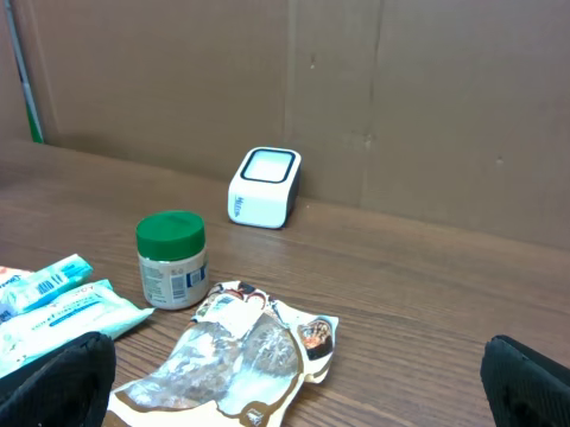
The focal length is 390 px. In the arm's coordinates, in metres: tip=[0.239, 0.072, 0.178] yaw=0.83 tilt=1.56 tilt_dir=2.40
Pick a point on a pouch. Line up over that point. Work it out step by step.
Pouch: pixel (240, 355)
Spot straight below the gripper: below the image
Error right in the image ≈ -0.039 m
Error up in the image ≈ 0.161 m
Image right, in the arm's axes = (cos(yaw), sin(yaw)) = (cos(0.83), sin(0.83)) = (0.675, 0.738)
Image up, in the arm's axes = (-sin(yaw), cos(yaw)) = (-0.738, 0.675)
Move = error right × image right + error up × image up = -0.039 × (0.675, 0.738) + 0.161 × (-0.738, 0.675) = (-0.145, 0.080) m
Target = tip + move = (0.239, 0.072) + (-0.145, 0.080) = (0.094, 0.152) m
Distance to move = √((-0.145)² + 0.080²) = 0.166 m
Lined up already (within 0.02 m)? 0.166 ≥ 0.02, so no
